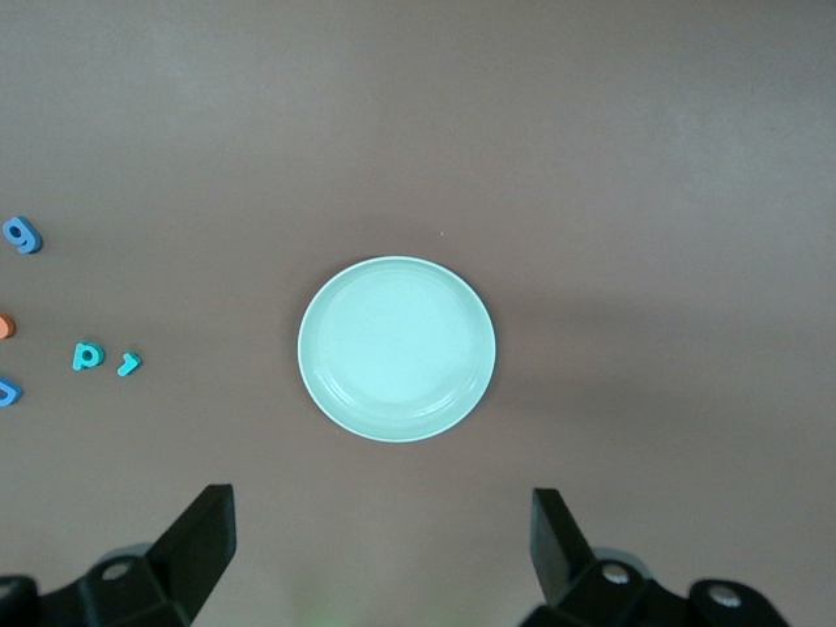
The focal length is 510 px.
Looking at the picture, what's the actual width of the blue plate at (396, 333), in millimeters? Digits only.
202
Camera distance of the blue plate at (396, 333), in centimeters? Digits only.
52.8
